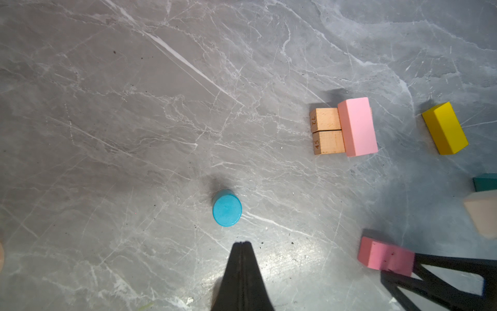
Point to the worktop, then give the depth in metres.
(134, 107), 0.189 m
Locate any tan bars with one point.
(326, 134)
